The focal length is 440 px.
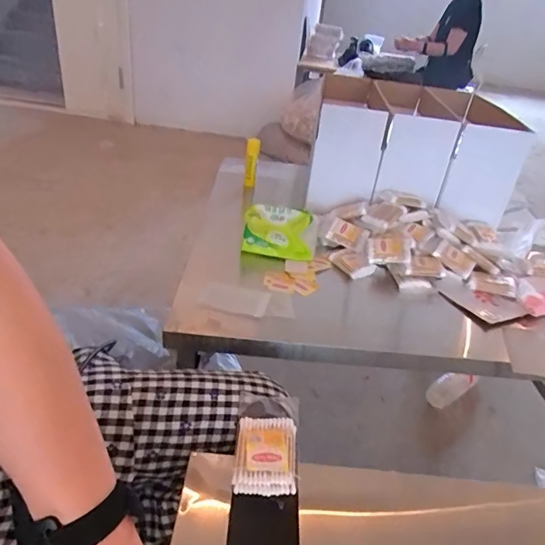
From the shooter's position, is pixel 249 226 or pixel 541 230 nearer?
pixel 249 226

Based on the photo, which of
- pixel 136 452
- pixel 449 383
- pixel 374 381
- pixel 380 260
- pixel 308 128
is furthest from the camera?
pixel 308 128

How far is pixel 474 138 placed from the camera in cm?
85.7

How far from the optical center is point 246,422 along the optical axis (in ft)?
1.494

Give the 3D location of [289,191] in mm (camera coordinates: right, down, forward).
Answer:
(49, -230, 1247)

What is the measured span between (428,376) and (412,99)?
0.771 meters

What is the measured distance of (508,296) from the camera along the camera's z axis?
2.490ft

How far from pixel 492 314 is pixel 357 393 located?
55.3 cm

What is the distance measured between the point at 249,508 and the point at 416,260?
544 mm

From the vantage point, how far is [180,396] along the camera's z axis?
455mm

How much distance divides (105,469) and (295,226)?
22.73 inches

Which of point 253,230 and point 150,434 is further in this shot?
point 253,230

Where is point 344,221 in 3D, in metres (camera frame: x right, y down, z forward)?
(0.137, -0.097, 0.838)

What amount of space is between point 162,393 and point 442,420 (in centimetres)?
93.7

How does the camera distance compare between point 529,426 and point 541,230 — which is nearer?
point 541,230

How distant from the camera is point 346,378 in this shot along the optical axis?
1232mm

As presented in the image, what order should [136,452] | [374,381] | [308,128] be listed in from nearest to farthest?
[136,452] → [374,381] → [308,128]

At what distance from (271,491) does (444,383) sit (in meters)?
0.887

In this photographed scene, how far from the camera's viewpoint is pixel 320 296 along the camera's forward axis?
95.7 centimetres

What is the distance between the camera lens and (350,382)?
48.00 inches

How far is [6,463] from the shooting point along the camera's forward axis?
27.9 cm

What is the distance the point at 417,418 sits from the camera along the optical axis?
118.5 cm

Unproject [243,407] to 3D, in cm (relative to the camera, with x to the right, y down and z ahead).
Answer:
(-3.1, 14.6, 47.5)
